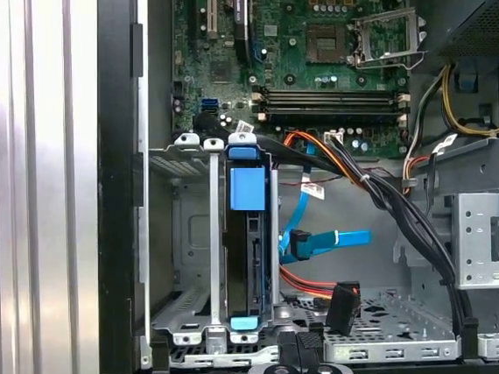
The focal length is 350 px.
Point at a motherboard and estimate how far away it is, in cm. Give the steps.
Location: (271, 66)
Opposite edges: (174, 77), (408, 79)
Size in the image = √((408 − 174)² + (79 − 77)²) = 234 px
Physical size ≈ 24.3 cm
Distance = focal length × physical size ÷ size in the image = 350 × 24.3 ÷ 234 = 36.3 cm
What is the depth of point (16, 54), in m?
0.37
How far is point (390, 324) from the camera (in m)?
0.28
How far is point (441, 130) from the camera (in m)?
0.37
